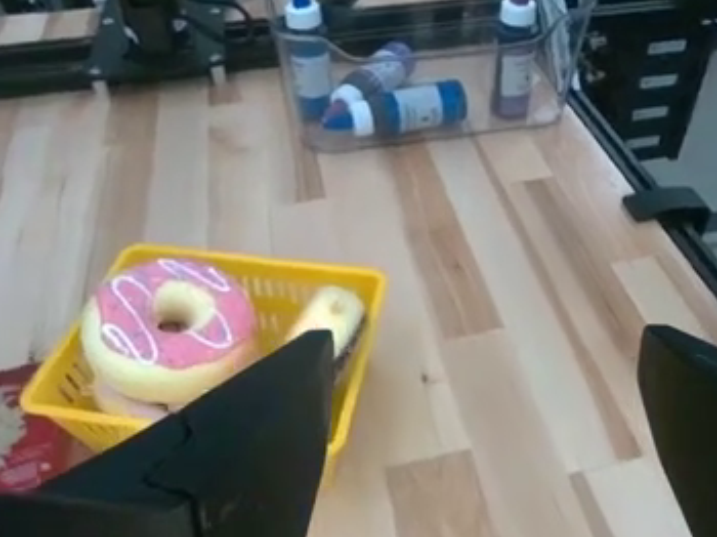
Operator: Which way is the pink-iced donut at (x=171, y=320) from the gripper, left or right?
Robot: Left
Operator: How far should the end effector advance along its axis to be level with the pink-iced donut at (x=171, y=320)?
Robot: About 209 mm
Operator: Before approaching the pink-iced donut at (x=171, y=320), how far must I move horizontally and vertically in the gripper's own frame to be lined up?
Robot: Left by 147 mm, down by 100 mm
